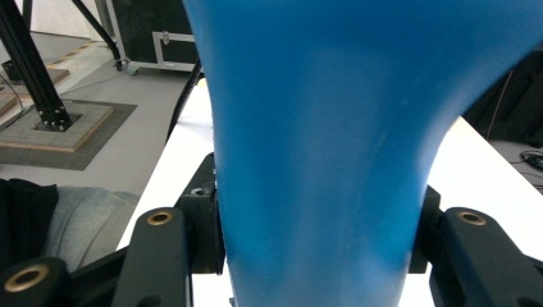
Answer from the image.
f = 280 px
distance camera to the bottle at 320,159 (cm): 5.0
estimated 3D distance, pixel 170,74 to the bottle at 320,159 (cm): 235.4
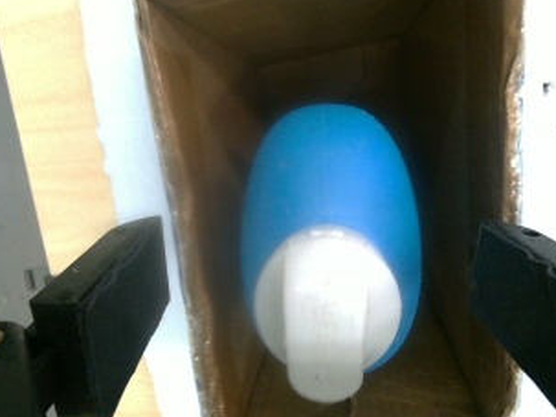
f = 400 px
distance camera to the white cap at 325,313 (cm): 7.7
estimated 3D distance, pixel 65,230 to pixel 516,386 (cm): 33.6
